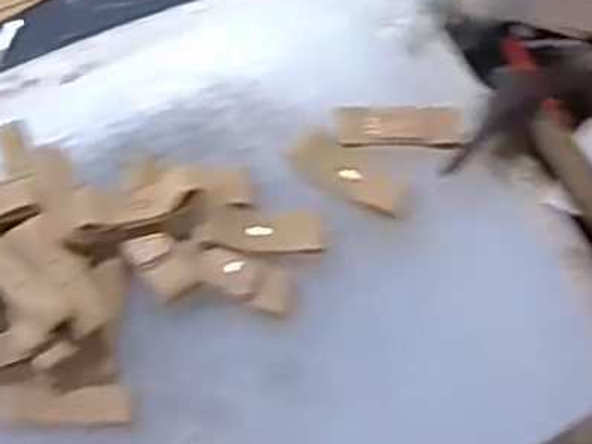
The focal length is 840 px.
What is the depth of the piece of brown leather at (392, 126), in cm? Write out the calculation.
Edges: (332, 125), (467, 129)
True span ≈ 6.7 cm
Span in the image = √((467 - 332)² + (129 - 125)²) = 135 px
Depth = focal length · true span / span in the image = 840 · 6.7 / 135 = 41.7 cm
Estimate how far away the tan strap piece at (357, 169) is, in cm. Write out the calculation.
Edges: (294, 146), (408, 208)
True span ≈ 6.3 cm
Span in the image = √((408 - 294)² + (208 - 146)²) = 130 px
Depth = focal length · true span / span in the image = 840 · 6.3 / 130 = 40.7 cm
